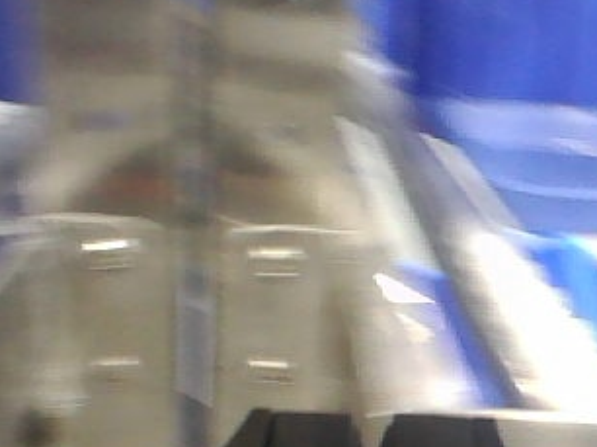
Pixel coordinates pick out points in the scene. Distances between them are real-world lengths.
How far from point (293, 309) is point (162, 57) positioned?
10.8 centimetres

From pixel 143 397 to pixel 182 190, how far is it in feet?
0.293

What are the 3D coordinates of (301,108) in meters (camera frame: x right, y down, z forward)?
(0.001, -0.040, 0.334)

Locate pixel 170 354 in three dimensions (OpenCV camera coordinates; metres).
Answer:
(-0.049, 0.050, 0.370)

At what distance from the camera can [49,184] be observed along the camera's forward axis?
336 mm

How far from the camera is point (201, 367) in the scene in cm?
37.5

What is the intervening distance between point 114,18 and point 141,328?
0.116 m

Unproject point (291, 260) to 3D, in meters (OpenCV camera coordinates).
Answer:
(-0.003, 0.014, 0.358)

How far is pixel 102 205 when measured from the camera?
1.117ft

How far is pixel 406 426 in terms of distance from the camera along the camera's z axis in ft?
0.357

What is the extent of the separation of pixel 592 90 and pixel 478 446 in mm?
718

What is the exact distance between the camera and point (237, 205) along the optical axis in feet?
1.141

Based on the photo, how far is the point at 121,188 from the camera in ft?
1.109

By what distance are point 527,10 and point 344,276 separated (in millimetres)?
470

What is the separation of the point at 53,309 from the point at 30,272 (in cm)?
1.6

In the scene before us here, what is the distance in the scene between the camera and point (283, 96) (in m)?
0.332

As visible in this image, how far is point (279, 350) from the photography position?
374mm

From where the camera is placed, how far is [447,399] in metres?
0.291
